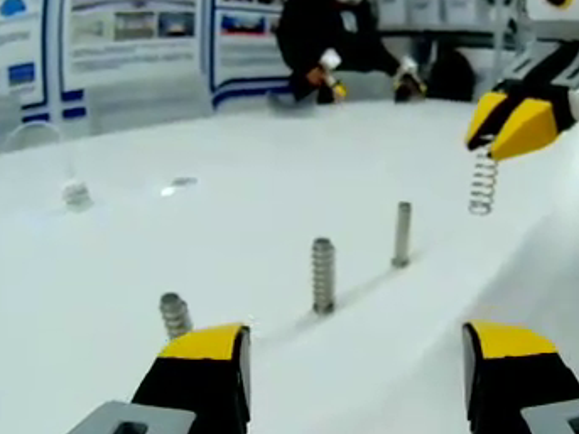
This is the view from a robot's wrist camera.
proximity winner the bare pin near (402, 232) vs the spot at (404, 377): spot at (404, 377)
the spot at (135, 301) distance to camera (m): 0.268
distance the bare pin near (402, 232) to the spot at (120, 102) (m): 0.984
